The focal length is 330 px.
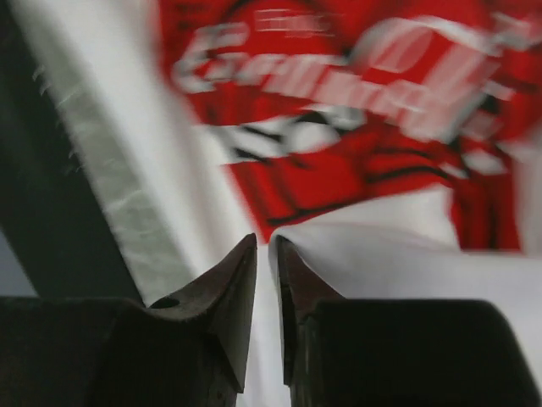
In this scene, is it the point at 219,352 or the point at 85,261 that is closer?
the point at 219,352

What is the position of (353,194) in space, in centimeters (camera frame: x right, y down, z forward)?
(5.2, -0.5, 22.7)

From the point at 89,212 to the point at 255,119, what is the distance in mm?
178

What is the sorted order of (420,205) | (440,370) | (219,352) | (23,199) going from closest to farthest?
(440,370) < (219,352) < (420,205) < (23,199)

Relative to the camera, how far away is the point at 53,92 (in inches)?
10.38

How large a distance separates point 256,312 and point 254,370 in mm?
66

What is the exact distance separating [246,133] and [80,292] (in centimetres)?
24.1

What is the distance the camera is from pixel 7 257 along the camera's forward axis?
0.344 metres

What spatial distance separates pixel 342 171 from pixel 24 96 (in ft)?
0.864

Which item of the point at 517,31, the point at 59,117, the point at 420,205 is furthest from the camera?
the point at 59,117

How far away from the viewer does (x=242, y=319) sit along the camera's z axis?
0.103 meters

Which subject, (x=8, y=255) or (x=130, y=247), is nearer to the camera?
(x=130, y=247)

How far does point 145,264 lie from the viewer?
30.0 centimetres

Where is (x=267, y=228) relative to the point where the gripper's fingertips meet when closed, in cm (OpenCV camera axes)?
(-0.3, 0.2, 10.4)

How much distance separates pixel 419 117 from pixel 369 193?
57 millimetres

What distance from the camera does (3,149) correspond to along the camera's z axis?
0.291 meters

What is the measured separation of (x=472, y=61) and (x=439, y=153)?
0.177 ft

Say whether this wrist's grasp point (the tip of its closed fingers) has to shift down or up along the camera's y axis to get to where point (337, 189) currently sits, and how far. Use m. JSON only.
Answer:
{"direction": "up", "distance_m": 0.027}

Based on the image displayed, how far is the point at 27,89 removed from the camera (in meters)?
0.267

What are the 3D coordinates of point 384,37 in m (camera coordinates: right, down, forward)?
(0.062, -0.095, 0.192)

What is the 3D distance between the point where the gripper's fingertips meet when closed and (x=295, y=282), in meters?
0.060

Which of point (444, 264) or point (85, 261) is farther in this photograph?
point (85, 261)

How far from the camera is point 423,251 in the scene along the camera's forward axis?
0.724 ft

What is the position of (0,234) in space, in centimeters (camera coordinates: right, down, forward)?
(-28.0, 3.3, 33.2)

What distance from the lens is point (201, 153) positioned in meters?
0.250

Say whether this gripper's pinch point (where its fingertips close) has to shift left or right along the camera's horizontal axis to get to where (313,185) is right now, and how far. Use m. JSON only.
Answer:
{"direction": "right", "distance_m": 0.031}

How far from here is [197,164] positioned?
25.3 cm
